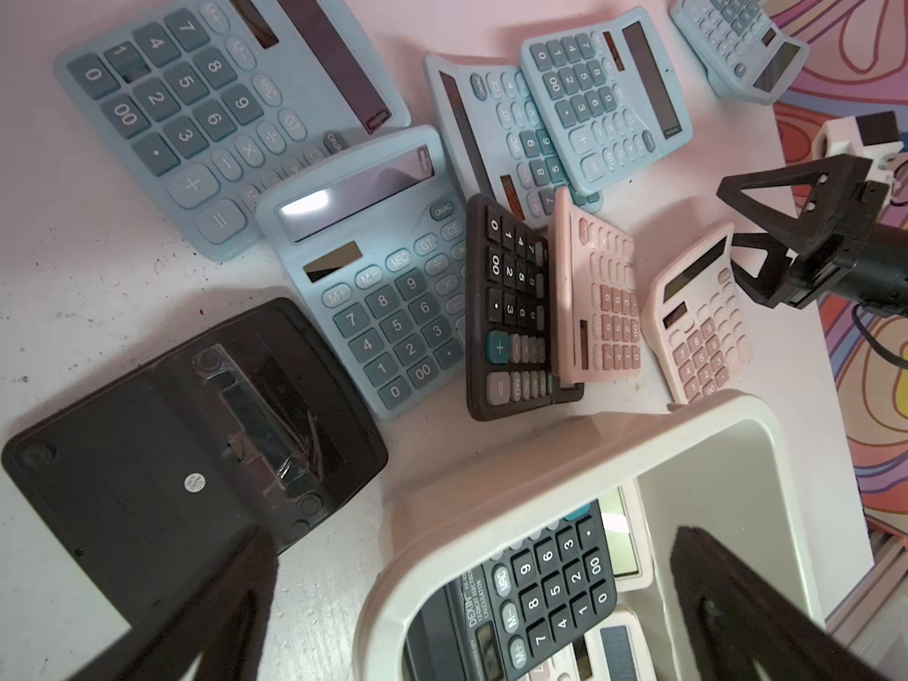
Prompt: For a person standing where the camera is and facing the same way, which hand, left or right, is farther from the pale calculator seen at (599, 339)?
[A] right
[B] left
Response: B

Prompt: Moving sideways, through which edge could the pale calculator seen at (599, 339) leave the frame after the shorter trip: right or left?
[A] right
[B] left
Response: A

